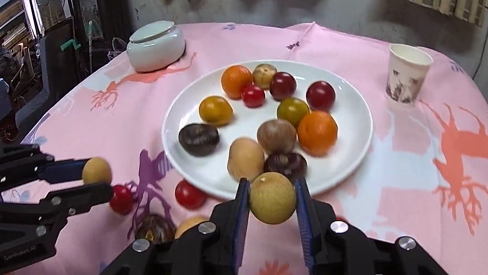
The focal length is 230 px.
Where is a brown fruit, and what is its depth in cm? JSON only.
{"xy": [275, 135], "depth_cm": 22.3}
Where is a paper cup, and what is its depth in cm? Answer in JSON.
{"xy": [410, 64], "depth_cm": 25.7}
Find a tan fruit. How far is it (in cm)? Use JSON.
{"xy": [271, 198], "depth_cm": 10.4}
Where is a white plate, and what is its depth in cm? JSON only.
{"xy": [206, 173], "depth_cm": 22.7}
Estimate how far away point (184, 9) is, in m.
1.06
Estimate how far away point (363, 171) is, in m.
0.23
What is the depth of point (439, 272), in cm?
4.6
